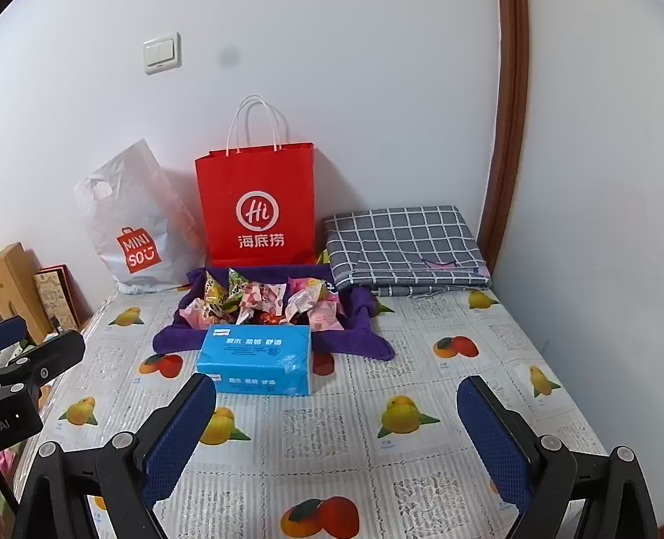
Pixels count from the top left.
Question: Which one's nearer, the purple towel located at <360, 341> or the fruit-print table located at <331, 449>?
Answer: the fruit-print table

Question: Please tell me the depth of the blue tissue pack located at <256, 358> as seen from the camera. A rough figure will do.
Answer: 374 mm

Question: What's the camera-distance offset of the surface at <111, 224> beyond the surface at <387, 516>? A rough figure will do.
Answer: 261 mm

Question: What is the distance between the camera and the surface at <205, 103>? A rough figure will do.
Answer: 543 mm

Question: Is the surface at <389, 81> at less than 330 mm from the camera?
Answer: no

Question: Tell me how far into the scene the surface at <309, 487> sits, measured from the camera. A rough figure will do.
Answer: 273 mm

